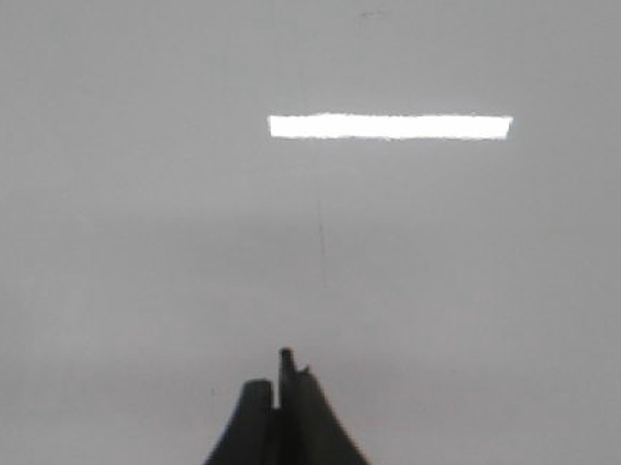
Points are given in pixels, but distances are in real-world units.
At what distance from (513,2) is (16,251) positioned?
0.792 feet

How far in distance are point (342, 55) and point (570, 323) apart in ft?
0.489

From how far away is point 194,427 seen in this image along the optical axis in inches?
12.29

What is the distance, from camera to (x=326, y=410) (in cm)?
10.1

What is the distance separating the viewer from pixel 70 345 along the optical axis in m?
0.311

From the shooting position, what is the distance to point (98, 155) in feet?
1.005

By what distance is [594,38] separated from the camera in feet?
0.980

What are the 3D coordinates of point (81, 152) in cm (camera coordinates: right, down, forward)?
(-10.2, -3.6, 30.7)

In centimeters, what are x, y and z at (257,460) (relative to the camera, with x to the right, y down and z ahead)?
(-0.7, 2.8, 8.5)

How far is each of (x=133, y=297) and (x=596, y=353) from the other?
201 millimetres

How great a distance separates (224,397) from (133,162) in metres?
0.112

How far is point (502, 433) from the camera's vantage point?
308 millimetres

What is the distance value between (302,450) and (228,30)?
24.6cm

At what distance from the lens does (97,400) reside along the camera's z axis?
12.32 inches

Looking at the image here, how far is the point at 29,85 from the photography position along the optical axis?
1.010ft

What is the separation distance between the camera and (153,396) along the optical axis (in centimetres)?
31.1

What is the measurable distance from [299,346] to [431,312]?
59 mm

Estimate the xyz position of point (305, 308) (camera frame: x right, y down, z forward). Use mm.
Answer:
(-2, 33, 304)
